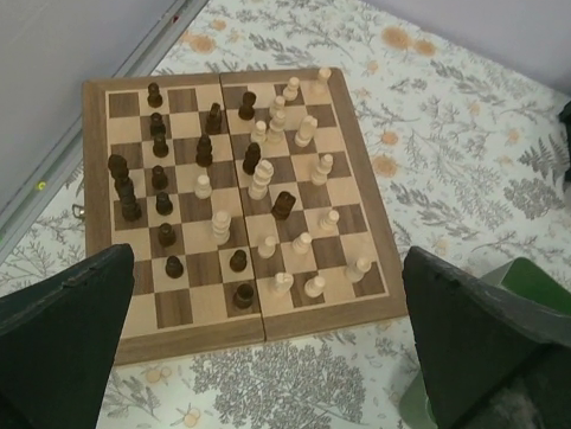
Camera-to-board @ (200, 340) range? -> 388 millimeters.
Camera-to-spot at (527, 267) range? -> 443 millimeters.
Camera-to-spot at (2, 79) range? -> 380 millimeters.
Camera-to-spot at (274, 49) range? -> 563 millimeters.
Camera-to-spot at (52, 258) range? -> 416 millimeters.
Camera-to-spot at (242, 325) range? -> 399 millimeters.
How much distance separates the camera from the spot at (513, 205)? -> 532 millimeters.
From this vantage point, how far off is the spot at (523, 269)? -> 447 millimeters.
